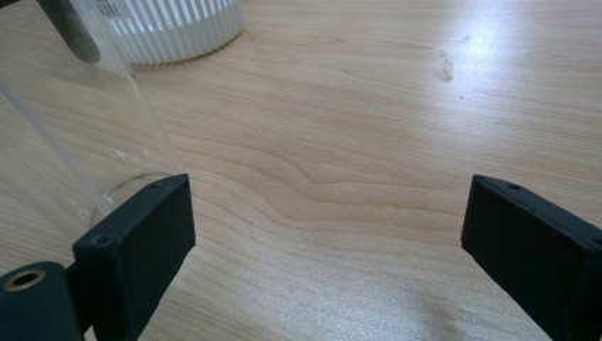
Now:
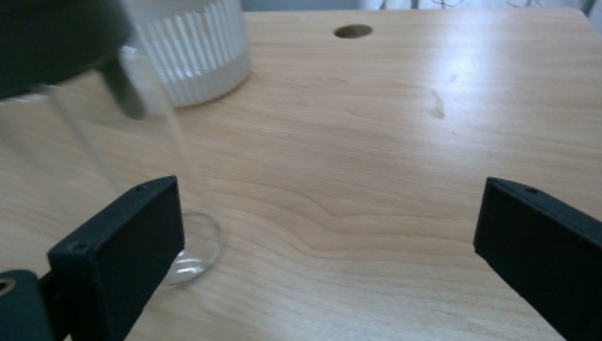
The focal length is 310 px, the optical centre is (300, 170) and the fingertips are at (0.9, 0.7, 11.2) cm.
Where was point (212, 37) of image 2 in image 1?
out of view
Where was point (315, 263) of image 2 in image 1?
[287, 233]
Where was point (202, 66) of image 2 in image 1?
[186, 19]
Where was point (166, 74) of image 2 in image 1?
[147, 28]
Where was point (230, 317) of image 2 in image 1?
[182, 288]
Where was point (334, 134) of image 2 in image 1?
[325, 94]
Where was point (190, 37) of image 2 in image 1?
out of view
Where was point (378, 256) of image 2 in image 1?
[360, 228]
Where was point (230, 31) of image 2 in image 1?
out of view
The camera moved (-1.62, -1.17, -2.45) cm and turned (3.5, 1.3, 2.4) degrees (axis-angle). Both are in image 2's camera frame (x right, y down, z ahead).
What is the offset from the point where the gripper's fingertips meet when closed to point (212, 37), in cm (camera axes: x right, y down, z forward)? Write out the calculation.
Match in image 1: out of view, so can't triangulate
Depth ≈ 27.2 cm
Right of the camera = (x − centre x) × depth ÷ focal length = (212 − 300) × 27.2 ÷ 310 = -7.7 cm
Down from the camera = (y − centre y) × depth ÷ focal length = (37 − 170) × 27.2 ÷ 310 = -11.7 cm
Offset = (right, down, depth) − fingertips = (-7.7, -11.7, 27.2) − (0.9, 0.7, 11.2) = (-8.6, -12.4, 16.0) cm
Between the fingers? no
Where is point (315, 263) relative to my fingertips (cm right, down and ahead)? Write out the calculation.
Match in image 1: (287, 233)
Lens distortion: small
Without the rotation = (287, 233) rotated by (-3.5, -1.3, -2.4) degrees = (283, 254)
Shift in x = 283 − 315 = -32 px
Pixels from centre = 283 − 300 = -17 px
Depth = (focal length × move right − pixels from centre × move ahead) ÷ shift = (310 × (-1.62) − (-17) × (-2.45)) ÷ (-32) = (-502.2 − 41.65) ÷ (-32) = -543.85 ÷ (-32) = 17.0 cm
Right of the camera = (x − centre x) × depth ÷ focal length = (315 − 300) × 17.0 ÷ 310 = 0.8 cm
Down from the camera = (y − centre y) × depth ÷ focal length = (263 − 170) × 17.0 ÷ 310 = 5.1 cm
Offset = (right, down, depth) − fingertips = (0.8, 5.1, 17.0) − (0.9, 0.7, 11.2) = (-0.1, 4.4, 5.8) cm
Between the fingers? no
